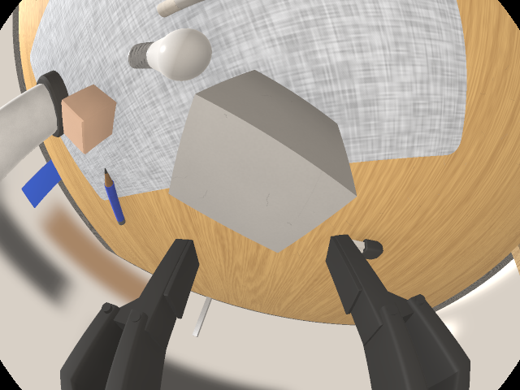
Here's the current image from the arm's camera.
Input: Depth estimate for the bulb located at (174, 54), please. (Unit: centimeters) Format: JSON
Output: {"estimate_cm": 6.4}
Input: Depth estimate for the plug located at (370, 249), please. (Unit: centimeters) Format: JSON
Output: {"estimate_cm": 14.8}
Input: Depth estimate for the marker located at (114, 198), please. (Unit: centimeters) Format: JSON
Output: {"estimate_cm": 20.5}
